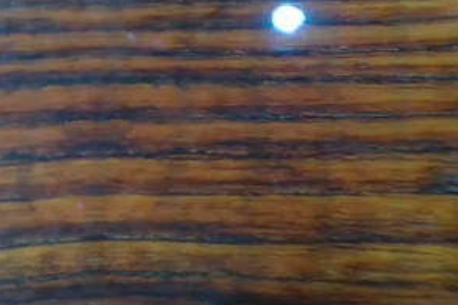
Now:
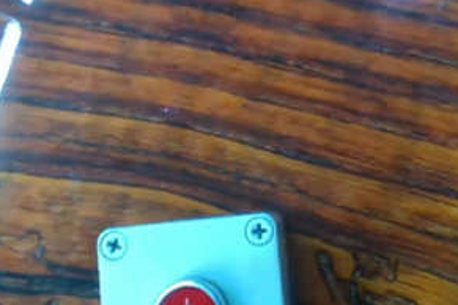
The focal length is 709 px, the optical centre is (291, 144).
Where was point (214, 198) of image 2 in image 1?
[148, 303]
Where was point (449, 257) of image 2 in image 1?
[388, 300]
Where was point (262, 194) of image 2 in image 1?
[195, 286]
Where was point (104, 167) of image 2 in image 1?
[28, 300]
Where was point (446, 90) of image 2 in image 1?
[345, 142]
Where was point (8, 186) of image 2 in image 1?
out of view
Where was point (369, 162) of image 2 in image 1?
[290, 229]
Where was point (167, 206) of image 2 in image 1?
out of view
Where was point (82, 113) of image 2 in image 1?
out of view
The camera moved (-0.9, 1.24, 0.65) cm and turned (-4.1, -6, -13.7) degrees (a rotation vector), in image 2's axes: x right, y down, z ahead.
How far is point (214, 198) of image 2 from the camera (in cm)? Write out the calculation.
Match in image 1: (148, 303)
Lens distortion: small
Corrected for the turn = (148, 303) rotated by (4.1, 6, 13.7) degrees = (198, 220)
Shift in y = 220 - 198 = 22 px
Pixels from centre = 220 - 144 = 76 px
Depth = (focal length * move down - pixels from centre * move ahead) / shift = (709 * 1.24 - 76 * 0.65) / 22 = (879.16 - 49.4) / 22 = 829.76 / 22 = 37.7 cm
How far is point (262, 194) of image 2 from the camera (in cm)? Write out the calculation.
Match in image 1: (195, 286)
Lens distortion: small
Corrected for the turn = (195, 286) rotated by (4.1, 6, 13.7) degrees = (246, 216)
Shift in y = 216 - 194 = 22 px
Pixels from centre = 216 - 144 = 72 px
Depth = (focal length * move down - pixels from centre * move ahead) / shift = (709 * 1.24 - 72 * 0.65) / 22 = (879.16 - 46.8) / 22 = 832.36 / 22 = 37.8 cm
